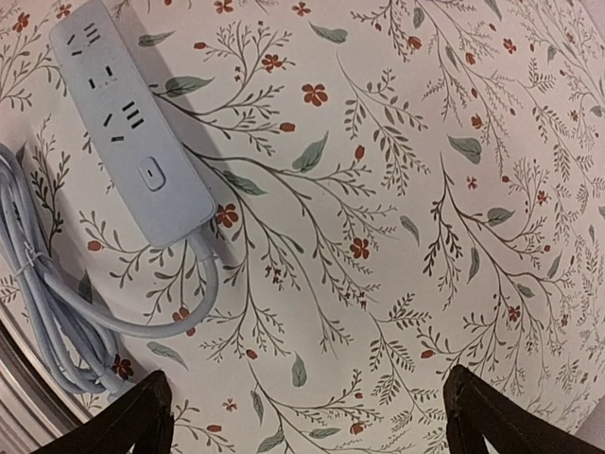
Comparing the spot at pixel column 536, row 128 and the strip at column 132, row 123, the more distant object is the spot at pixel column 536, row 128.
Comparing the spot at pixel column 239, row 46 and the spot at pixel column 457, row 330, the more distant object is the spot at pixel column 457, row 330.
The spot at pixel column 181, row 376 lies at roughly 19.3 cm from the camera.
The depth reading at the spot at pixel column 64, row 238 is 17.6 cm.
